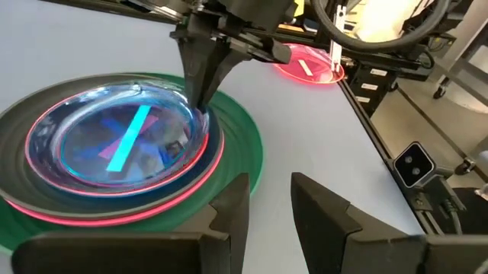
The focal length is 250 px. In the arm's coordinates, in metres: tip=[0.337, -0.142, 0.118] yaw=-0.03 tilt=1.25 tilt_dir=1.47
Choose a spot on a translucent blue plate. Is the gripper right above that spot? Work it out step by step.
Translucent blue plate: pixel (122, 141)
Where the gripper would land: below the picture
Gap right in the picture ≈ -0.114 m
Gap up in the picture ≈ 0.112 m
Picture right, in the arm's axes = (cos(yaw), sin(yaw)) = (cos(-0.03), sin(-0.03)) = (1.000, -0.030)
Picture up, in the arm's axes = (-sin(yaw), cos(yaw)) = (0.030, 1.000)
Move = gap right · picture right + gap up · picture up = -0.114 · (1.000, -0.030) + 0.112 · (0.030, 1.000) = (-0.111, 0.115) m
Target = tip + move = (0.337, -0.142) + (-0.111, 0.115) = (0.226, -0.027) m
Length of the move = √((-0.111)² + 0.115²) = 0.160 m
Lined up (within 0.02 m)? 0.160 ≥ 0.02, so no
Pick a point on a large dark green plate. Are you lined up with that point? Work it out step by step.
Large dark green plate: pixel (244, 152)
Where the gripper would land: below the picture
Gap right in the picture ≈ 0.007 m
Gap up in the picture ≈ 0.126 m
Picture right, in the arm's axes = (cos(yaw), sin(yaw)) = (cos(-0.03), sin(-0.03)) = (1.000, -0.030)
Picture up, in the arm's axes = (-sin(yaw), cos(yaw)) = (0.030, 1.000)
Move = gap right · picture right + gap up · picture up = 0.007 · (1.000, -0.030) + 0.126 · (0.030, 1.000) = (0.011, 0.126) m
Target = tip + move = (0.337, -0.142) + (0.011, 0.126) = (0.348, -0.016) m
Length of the move = √(0.011² + 0.126²) = 0.126 m
Lined up (within 0.02 m)? 0.126 ≥ 0.02, so no
